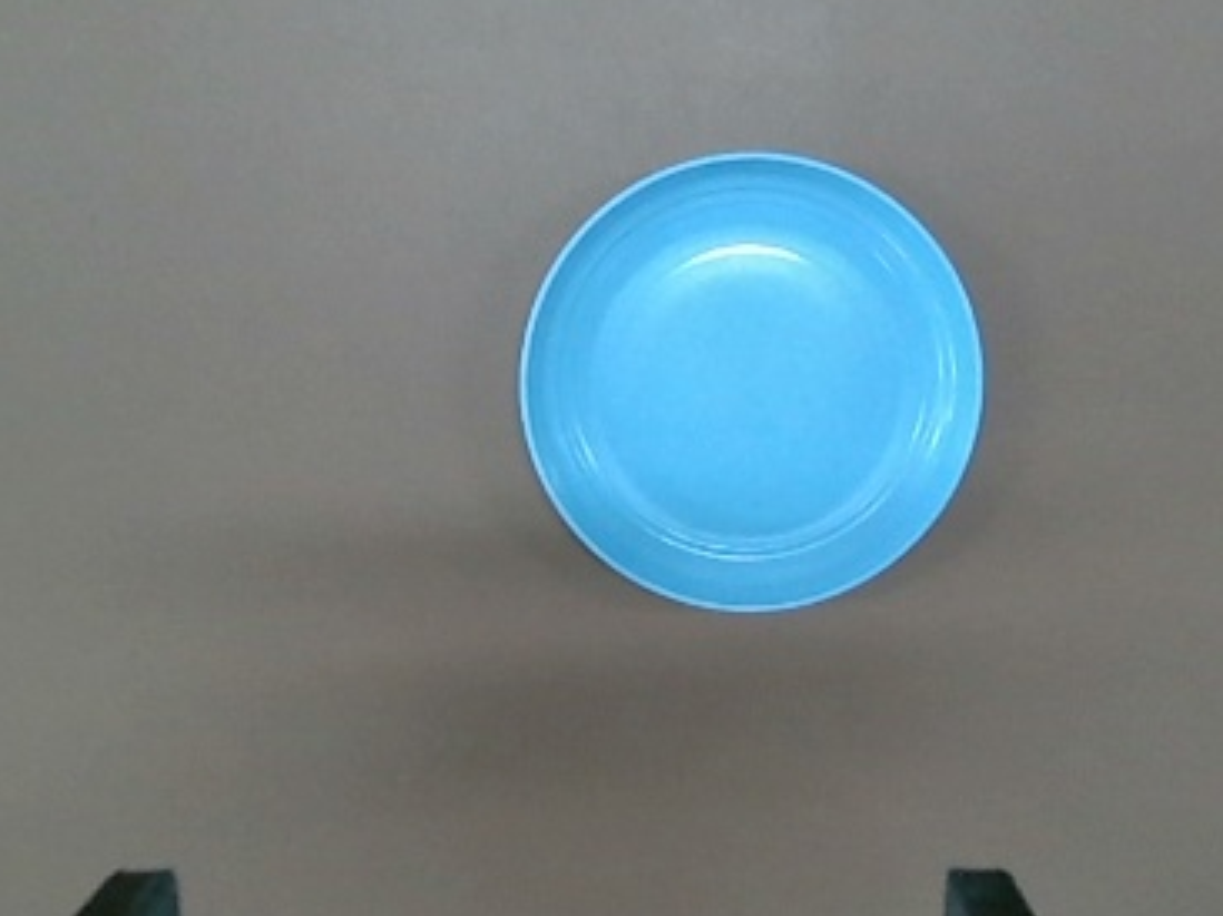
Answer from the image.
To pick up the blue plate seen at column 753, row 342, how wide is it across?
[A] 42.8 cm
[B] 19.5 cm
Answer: B
